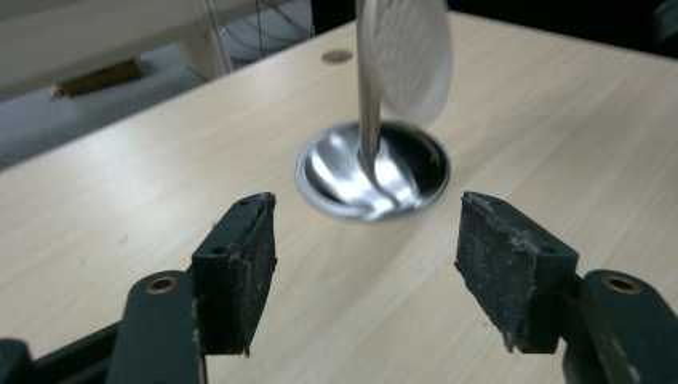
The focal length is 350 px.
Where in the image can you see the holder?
[320, 172]

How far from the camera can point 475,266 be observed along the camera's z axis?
9.2cm

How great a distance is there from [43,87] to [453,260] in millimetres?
1580

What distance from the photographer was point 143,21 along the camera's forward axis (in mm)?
1353

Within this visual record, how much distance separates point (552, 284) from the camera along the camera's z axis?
0.224 ft

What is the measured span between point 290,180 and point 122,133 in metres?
0.230

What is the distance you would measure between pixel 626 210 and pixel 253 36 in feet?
6.730

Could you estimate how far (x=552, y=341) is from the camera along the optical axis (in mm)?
72

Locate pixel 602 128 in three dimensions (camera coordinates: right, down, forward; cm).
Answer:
(26.5, -6.4, 34.7)

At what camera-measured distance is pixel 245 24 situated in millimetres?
2052

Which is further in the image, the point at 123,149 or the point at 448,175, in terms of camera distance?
the point at 123,149

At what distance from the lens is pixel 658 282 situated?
0.229 metres

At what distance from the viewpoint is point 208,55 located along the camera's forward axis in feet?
5.359

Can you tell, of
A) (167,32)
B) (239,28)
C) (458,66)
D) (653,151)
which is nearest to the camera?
(653,151)

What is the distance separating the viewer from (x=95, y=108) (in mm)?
1751

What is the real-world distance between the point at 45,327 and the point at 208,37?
154.1cm

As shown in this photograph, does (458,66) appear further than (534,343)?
Yes

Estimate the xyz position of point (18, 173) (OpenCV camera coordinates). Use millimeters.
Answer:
(-339, -20, 364)
